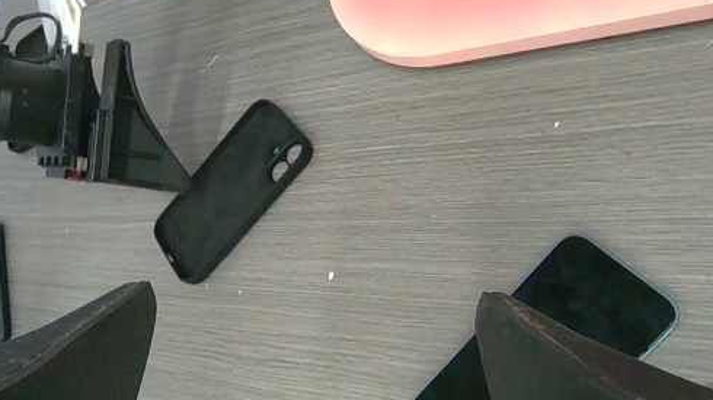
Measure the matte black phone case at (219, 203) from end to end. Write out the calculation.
Physical size ≈ 15.4 cm
Edge pixels: (170, 261), (291, 121)
Apparent size = √((291 − 170)² + (261 − 121)²) = 185 px
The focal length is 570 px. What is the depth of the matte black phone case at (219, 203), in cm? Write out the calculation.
Distance = focal length × physical size ÷ apparent size = 570 × 15.4 ÷ 185 = 47.4 cm
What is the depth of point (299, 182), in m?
0.43
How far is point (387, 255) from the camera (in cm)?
37.5
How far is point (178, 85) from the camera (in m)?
0.52
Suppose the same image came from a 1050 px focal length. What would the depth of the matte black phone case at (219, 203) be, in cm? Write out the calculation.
Distance = focal length × physical size ÷ apparent size = 1050 × 15.4 ÷ 185 = 87.4 cm
